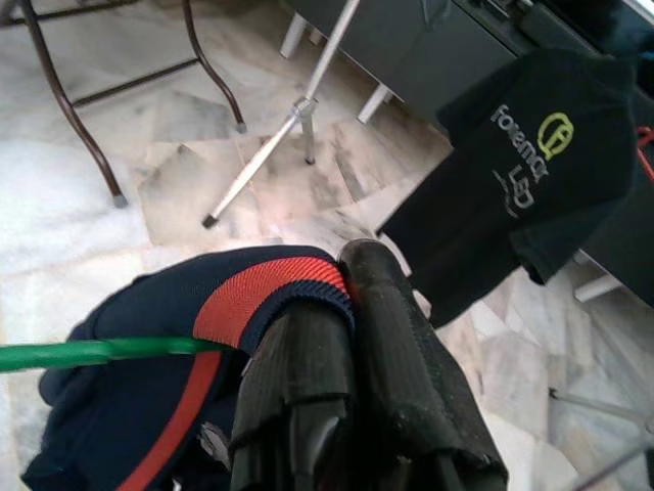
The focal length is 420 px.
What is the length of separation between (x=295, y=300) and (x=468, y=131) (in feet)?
3.035

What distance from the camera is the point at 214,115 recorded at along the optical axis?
125.9 centimetres

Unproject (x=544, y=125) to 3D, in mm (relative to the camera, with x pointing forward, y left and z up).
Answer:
(726, -383, 207)

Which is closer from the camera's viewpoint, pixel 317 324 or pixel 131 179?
pixel 317 324

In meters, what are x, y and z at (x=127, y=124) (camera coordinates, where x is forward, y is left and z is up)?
(1.091, 0.531, 0.313)

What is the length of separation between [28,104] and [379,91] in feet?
3.486

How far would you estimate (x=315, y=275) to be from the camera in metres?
0.074

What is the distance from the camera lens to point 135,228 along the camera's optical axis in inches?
37.38

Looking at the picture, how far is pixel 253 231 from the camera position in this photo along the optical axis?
1094 mm

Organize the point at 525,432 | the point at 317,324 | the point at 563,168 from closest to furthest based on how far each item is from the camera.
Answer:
the point at 317,324 → the point at 563,168 → the point at 525,432

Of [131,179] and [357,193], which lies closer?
[131,179]

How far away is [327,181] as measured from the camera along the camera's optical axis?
1336 mm

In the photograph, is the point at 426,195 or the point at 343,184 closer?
the point at 426,195

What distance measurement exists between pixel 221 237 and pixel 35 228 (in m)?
0.388

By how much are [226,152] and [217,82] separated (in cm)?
20.3

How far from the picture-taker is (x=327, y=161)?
4.574ft

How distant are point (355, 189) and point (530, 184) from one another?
0.697m

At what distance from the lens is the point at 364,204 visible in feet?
4.462

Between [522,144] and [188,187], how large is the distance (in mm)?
788

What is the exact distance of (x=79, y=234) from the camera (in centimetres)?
88.9

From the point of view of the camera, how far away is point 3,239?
0.827m

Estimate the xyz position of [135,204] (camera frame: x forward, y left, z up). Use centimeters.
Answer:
(98.0, 45.6, 9.1)

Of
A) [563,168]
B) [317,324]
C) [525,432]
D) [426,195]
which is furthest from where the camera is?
[525,432]
